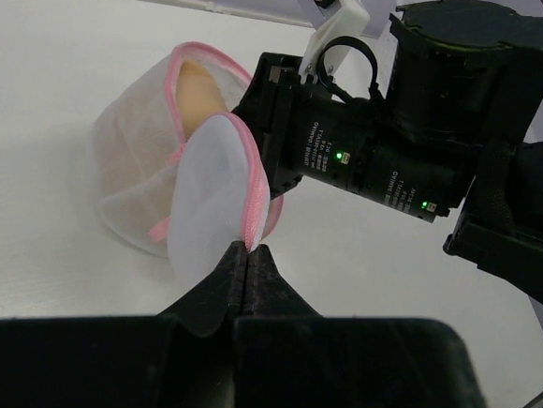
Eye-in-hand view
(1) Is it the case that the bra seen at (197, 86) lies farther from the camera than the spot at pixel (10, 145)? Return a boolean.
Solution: False
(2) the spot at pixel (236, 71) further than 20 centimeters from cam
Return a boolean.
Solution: True
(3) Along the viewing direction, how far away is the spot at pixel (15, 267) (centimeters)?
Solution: Approx. 31.7 centimeters
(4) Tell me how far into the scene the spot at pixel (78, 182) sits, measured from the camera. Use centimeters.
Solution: Approx. 36.7 centimeters
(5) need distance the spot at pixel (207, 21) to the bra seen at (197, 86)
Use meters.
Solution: Approx. 0.277 meters
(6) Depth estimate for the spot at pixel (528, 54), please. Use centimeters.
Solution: Approx. 15.6 centimeters
